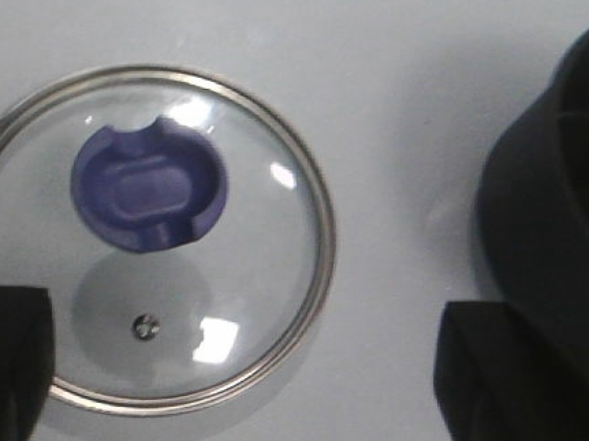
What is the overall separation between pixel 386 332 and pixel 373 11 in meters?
0.18

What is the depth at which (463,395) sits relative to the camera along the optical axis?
0.10 metres

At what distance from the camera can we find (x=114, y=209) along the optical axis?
0.828 feet

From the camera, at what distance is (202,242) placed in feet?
1.03

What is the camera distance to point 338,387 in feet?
0.99

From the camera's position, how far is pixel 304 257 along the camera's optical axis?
32.1cm

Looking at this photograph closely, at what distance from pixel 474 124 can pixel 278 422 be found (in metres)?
0.19

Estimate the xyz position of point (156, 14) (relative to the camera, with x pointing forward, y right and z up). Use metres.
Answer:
(0.356, -0.075, 0.112)

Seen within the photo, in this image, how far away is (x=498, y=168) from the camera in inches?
12.66

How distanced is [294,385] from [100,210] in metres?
0.12

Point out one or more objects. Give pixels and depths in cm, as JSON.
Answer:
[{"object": "blue knob", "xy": [148, 187], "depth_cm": 26.0}, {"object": "lid", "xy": [138, 240], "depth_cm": 25.0}, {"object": "pot", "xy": [577, 227], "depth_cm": 25.3}]

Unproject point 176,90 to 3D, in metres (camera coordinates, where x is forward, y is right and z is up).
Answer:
(0.341, -0.061, 0.067)

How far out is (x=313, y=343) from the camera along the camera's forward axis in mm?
307

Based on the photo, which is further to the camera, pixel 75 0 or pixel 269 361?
pixel 75 0

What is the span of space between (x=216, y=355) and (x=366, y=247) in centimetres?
8.9

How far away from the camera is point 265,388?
296mm

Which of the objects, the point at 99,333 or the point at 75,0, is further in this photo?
the point at 75,0

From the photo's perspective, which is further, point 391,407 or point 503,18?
point 503,18
